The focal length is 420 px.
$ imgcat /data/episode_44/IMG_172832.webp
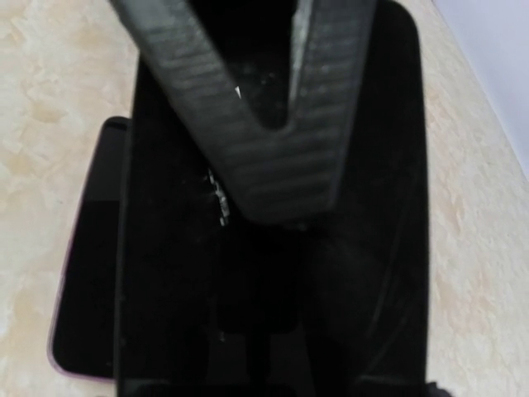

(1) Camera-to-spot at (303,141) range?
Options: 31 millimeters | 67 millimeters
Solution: 67 millimeters
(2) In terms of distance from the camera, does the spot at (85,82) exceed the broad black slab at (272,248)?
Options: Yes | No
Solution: Yes
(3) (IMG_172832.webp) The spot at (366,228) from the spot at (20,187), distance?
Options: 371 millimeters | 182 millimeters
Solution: 182 millimeters
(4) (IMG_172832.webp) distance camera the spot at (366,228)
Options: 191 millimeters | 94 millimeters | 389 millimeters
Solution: 94 millimeters
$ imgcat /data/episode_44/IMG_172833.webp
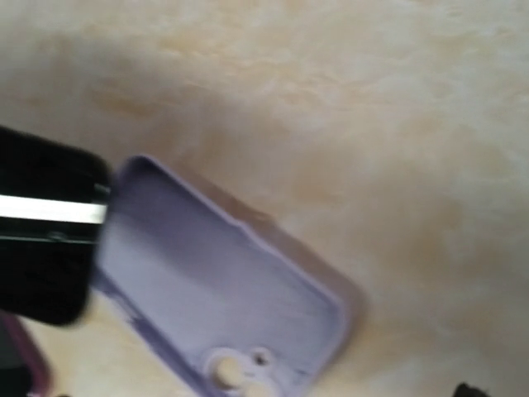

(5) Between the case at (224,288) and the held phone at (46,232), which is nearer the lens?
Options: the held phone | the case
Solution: the held phone
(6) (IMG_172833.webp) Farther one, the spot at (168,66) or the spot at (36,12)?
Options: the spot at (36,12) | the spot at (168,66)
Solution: the spot at (36,12)
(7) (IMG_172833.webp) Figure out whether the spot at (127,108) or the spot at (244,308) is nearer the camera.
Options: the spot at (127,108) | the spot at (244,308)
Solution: the spot at (244,308)
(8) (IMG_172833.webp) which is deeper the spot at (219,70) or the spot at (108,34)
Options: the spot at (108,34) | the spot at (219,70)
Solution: the spot at (108,34)
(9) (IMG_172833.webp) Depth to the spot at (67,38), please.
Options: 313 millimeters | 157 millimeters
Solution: 313 millimeters
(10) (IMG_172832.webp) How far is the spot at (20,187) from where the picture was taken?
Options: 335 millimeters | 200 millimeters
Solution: 200 millimeters
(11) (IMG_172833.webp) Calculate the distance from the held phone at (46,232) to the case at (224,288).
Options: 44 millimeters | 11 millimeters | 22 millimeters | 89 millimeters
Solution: 89 millimeters
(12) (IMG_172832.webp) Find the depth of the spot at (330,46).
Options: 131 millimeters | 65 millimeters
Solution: 65 millimeters
